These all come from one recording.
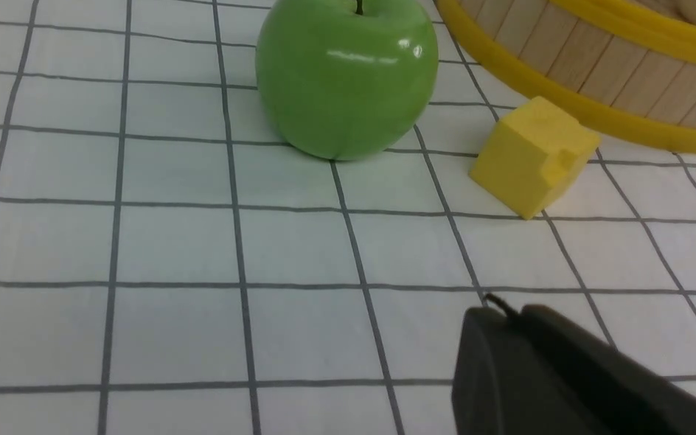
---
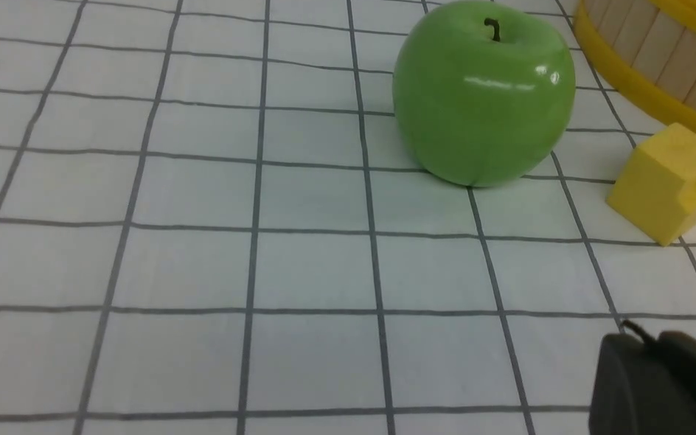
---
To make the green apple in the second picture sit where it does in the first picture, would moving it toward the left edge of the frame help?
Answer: yes
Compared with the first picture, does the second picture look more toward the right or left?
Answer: left
